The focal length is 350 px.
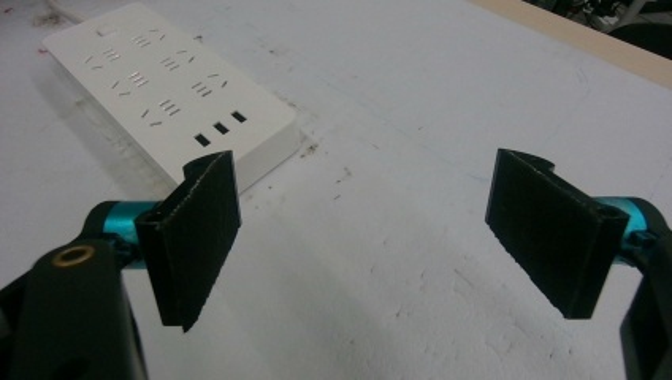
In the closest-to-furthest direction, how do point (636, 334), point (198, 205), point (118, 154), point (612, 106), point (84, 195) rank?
1. point (636, 334)
2. point (198, 205)
3. point (84, 195)
4. point (118, 154)
5. point (612, 106)

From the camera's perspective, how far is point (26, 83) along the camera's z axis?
0.288 metres

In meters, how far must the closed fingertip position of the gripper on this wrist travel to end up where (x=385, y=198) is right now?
0.113

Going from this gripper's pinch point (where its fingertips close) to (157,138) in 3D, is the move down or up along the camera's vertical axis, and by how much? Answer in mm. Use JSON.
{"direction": "up", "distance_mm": 38}

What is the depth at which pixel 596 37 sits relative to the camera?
1.140 feet

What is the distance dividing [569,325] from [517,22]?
0.999ft

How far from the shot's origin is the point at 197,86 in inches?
9.48

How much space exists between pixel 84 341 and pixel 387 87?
0.270 m

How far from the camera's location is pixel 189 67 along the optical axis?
0.252 m

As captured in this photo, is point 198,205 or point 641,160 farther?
point 641,160

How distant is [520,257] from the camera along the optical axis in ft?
0.317

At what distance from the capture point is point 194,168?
0.097 m

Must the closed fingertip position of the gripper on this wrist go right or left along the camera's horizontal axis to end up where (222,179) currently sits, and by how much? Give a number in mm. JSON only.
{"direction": "left", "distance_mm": 43}

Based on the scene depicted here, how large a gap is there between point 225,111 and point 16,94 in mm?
198

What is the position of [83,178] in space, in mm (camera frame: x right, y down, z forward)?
(-171, -8, 232)

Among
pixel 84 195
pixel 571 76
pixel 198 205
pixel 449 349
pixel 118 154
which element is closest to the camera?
pixel 198 205

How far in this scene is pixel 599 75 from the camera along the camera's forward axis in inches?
11.58

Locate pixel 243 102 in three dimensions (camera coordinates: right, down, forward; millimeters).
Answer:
(-62, -59, 231)

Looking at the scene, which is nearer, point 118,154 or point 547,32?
point 118,154

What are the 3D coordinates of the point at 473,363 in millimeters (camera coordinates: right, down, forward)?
(67, 85, 168)

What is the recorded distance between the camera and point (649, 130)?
257 millimetres

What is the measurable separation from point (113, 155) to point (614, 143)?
0.362m

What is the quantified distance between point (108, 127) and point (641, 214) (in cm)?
30.6

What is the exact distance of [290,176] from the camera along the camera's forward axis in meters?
0.232

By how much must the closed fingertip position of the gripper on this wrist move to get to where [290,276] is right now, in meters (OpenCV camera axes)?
(-0.034, 0.042, 0.080)

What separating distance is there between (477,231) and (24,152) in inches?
12.40
